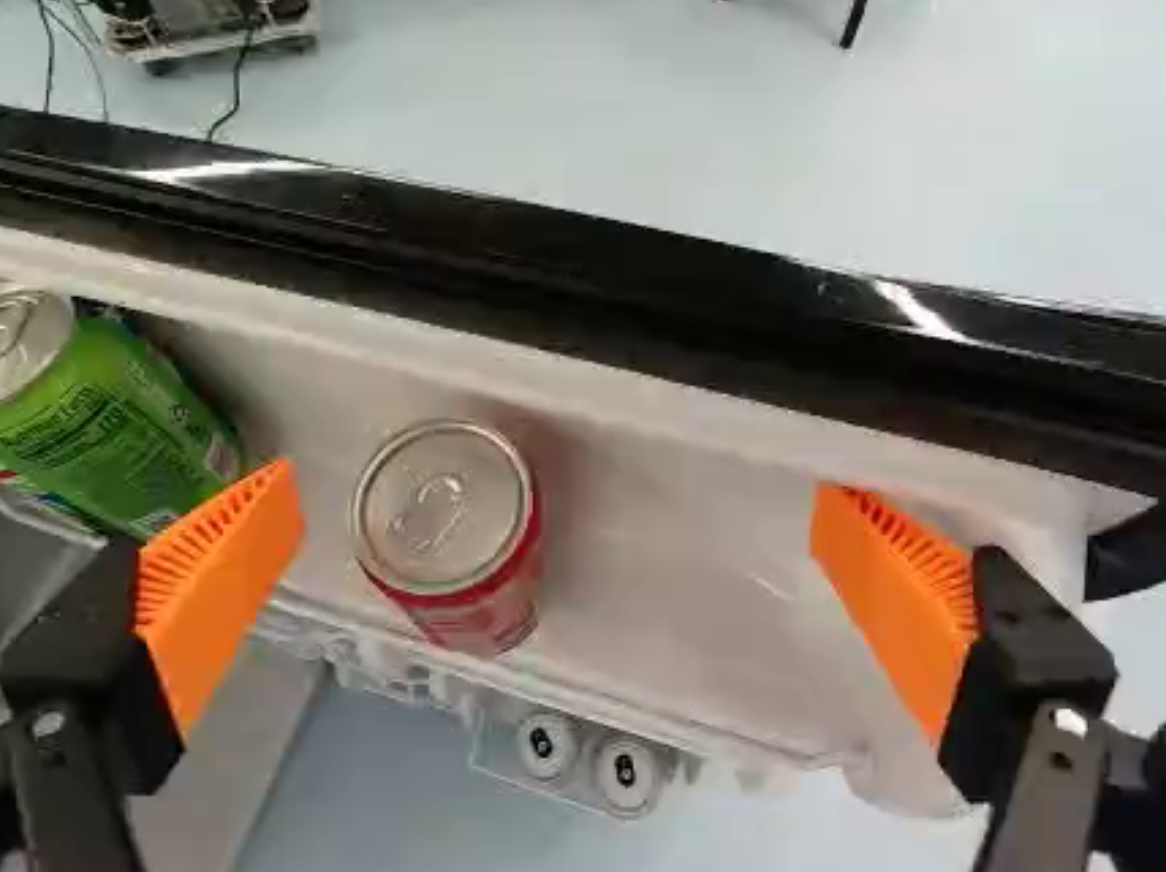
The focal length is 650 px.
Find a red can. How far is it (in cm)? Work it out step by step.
Position in the image: (444, 509)
Edges: (354, 537), (539, 537)
Apparent size = 539 − 354 = 185 px
True size ≈ 5.8 cm
Depth = focal length × true size / apparent size = 650 × 5.8 / 185 = 20.4 cm
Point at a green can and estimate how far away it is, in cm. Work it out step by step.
Position in the image: (63, 397)
Edges: (27, 480), (125, 326)
Apparent size = √((125 − 27)² + (480 − 326)²) = 183 px
True size ≈ 6.1 cm
Depth = focal length × true size / apparent size = 650 × 6.1 / 183 = 21.7 cm
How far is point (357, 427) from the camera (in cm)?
27.7
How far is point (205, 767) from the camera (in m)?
0.646
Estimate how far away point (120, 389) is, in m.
0.233
